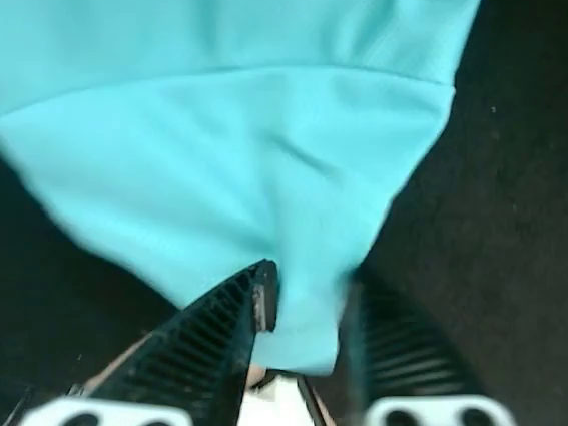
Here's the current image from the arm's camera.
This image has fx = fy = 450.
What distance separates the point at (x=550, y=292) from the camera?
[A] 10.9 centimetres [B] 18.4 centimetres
B
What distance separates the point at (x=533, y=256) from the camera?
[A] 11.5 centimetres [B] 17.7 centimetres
B
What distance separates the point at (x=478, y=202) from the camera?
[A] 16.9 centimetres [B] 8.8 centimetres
A
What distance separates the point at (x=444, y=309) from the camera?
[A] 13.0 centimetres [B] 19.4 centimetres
B
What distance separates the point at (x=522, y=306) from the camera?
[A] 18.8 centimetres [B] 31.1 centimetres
A
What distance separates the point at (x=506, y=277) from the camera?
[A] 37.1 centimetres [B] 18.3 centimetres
B
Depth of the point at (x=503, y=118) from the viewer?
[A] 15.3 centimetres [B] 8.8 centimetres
A
